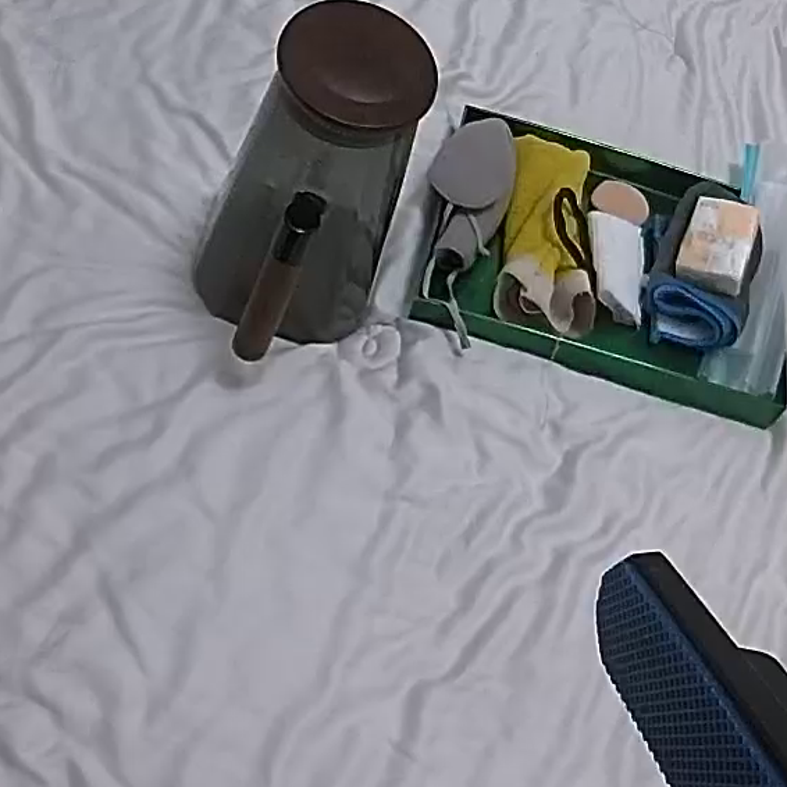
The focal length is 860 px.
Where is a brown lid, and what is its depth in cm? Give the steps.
Pixel: (353, 63)
Opposite edges: (285, 29), (432, 103)
Apparent size = √((432 - 285)² + (103 - 29)²) = 165 px
Actual size ≈ 8.6 cm
Distance from the camera = focal length · actual size / apparent size = 860 · 8.6 / 165 = 44.8 cm
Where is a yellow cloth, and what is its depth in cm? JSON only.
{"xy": [545, 289], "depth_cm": 57.1}
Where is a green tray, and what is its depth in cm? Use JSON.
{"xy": [615, 352], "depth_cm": 56.5}
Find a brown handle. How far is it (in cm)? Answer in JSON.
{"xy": [284, 270], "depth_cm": 47.5}
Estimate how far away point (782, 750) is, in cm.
6.9
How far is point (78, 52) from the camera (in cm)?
73.1
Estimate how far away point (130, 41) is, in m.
0.74
